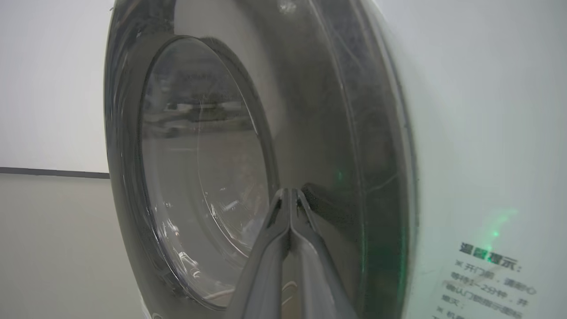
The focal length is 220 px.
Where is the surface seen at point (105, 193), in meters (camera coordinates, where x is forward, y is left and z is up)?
(1.120, 0.938, -0.178)

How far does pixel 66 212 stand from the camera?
3.010ft

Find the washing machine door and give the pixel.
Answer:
[328, 111]

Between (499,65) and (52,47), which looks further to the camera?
(52,47)

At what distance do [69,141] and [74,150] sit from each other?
0.058 meters

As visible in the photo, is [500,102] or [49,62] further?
[49,62]

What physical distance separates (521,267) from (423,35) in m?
0.106

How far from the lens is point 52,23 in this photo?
3.323 ft

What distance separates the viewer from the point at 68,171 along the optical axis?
1263 mm

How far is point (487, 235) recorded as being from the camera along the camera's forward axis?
0.292 feet

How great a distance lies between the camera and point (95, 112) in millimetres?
1225

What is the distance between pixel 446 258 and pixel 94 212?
1.264m

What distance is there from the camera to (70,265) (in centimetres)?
64.7

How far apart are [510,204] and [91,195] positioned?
4.853 ft

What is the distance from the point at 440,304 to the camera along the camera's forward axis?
0.339 ft

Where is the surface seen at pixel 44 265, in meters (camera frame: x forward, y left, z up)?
(0.630, 0.744, -0.326)

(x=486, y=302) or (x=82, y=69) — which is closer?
(x=486, y=302)

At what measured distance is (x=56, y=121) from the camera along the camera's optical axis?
1.181m
